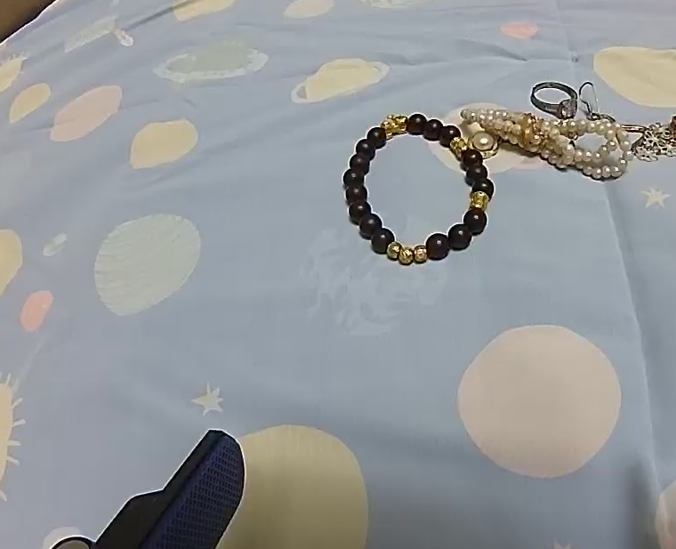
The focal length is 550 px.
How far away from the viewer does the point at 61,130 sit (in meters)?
0.29

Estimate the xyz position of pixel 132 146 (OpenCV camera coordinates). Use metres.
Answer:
(-0.104, -0.062, 0.257)

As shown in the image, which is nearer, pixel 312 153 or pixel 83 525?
pixel 83 525

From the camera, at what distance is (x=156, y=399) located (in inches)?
6.88

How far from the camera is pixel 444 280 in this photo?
17.6 cm

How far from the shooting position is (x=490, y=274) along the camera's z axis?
6.84 inches

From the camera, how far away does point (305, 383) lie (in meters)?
0.17

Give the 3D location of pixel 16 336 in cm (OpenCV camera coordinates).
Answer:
(-14.0, 2.5, 20.6)

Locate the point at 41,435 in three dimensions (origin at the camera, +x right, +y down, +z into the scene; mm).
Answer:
(-113, 56, 177)

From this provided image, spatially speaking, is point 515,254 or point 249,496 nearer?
point 249,496

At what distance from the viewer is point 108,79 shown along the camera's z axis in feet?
1.00

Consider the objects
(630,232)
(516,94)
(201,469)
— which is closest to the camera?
(201,469)

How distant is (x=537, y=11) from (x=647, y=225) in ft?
0.51

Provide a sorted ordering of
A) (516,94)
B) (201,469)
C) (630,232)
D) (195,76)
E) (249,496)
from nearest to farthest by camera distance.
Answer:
(201,469) < (249,496) < (630,232) < (516,94) < (195,76)

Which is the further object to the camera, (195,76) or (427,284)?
(195,76)

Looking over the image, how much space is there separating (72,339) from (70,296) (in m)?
0.02

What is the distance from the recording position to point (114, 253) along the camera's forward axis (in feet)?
0.71

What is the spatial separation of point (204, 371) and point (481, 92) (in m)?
0.16

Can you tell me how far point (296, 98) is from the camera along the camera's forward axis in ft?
0.82

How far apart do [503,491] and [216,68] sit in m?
0.25

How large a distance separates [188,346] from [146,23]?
0.874 ft

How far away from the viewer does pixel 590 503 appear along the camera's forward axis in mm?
125

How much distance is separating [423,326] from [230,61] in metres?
0.20
